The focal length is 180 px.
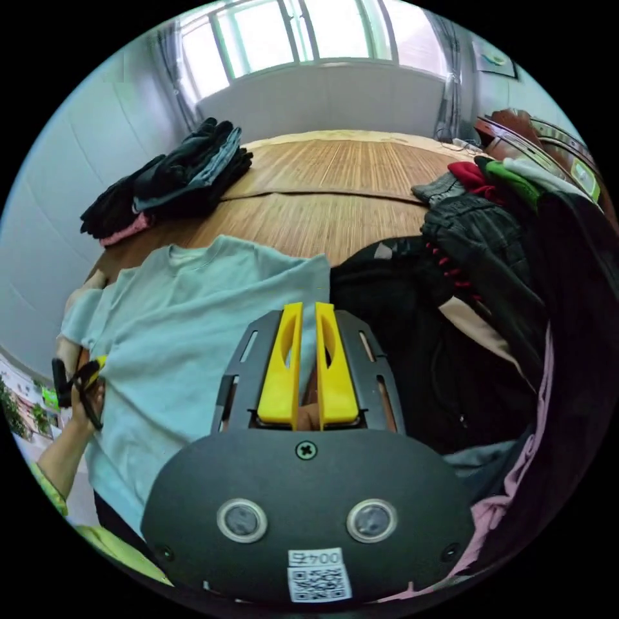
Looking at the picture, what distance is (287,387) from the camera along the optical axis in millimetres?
69

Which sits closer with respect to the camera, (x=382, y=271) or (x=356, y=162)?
(x=382, y=271)

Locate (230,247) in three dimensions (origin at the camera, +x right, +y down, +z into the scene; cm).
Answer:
(-13.2, -11.0, 26.7)

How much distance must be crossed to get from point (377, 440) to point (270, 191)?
1.531ft

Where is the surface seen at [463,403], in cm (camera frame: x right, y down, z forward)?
(15.7, 9.1, 13.3)

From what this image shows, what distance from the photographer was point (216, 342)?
0.652 ft

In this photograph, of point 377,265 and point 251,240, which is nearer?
point 377,265

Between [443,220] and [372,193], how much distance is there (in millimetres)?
194

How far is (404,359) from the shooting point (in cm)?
16.2

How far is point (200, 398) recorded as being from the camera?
16.7cm

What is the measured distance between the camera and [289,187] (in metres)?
0.355

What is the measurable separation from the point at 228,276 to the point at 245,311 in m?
0.074

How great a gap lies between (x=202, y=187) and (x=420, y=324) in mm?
475

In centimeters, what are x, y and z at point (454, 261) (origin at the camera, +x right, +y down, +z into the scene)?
(16.1, -6.0, 15.9)

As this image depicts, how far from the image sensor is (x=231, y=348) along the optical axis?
19.2cm

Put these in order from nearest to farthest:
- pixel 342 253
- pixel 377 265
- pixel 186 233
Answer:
pixel 377 265 < pixel 342 253 < pixel 186 233

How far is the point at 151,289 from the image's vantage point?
10.72 inches

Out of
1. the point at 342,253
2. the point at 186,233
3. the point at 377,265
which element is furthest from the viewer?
the point at 186,233

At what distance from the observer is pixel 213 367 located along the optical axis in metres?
0.184

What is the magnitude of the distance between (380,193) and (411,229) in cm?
12.3

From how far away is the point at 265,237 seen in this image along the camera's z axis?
0.927ft

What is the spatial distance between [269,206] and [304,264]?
223 millimetres
